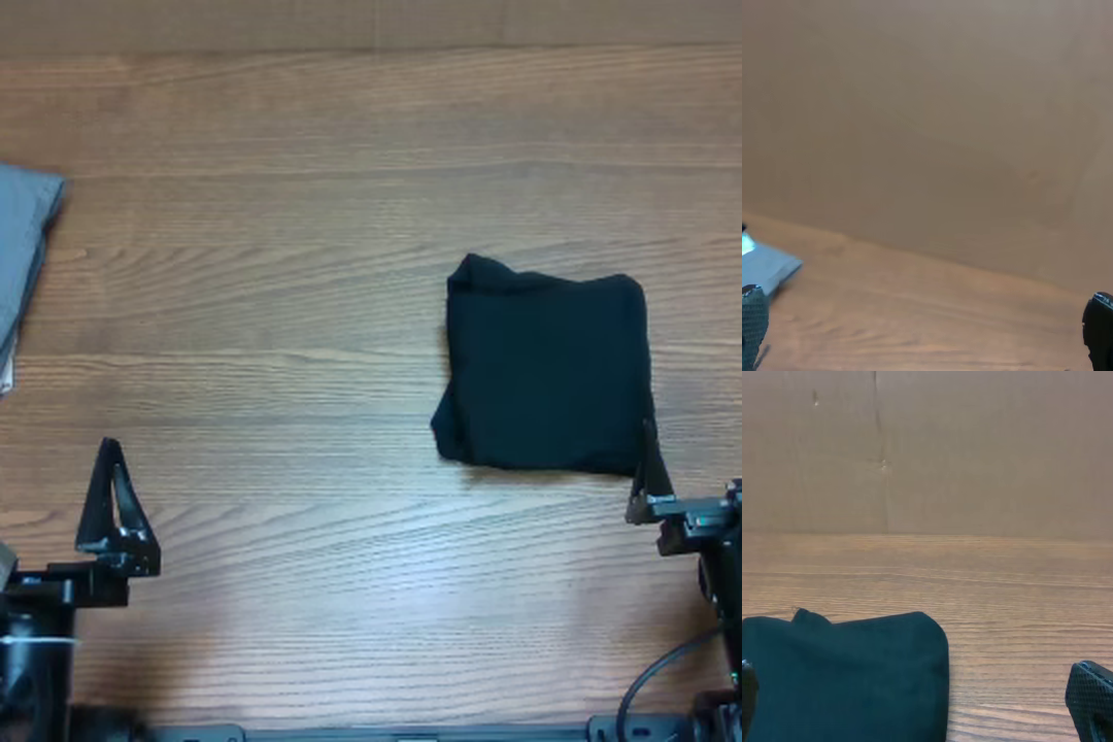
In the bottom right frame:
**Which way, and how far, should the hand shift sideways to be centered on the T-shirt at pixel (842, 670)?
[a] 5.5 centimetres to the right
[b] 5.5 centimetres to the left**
[b] 5.5 centimetres to the left

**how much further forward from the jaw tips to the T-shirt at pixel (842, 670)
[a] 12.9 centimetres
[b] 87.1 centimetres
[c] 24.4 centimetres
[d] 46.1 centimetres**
[a] 12.9 centimetres

